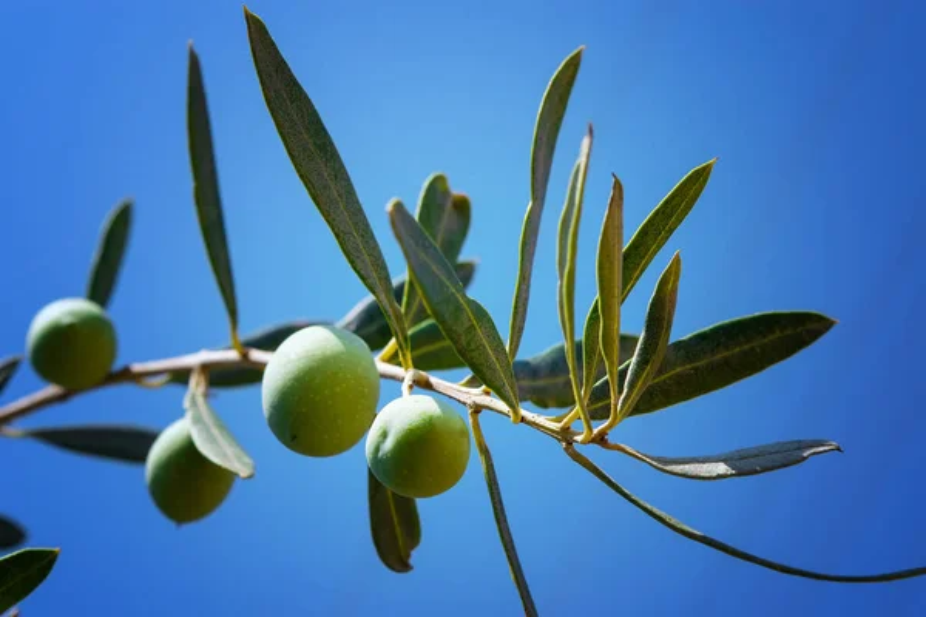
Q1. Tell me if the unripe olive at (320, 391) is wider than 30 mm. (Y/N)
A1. N.

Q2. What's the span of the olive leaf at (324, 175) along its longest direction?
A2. close to 58 mm

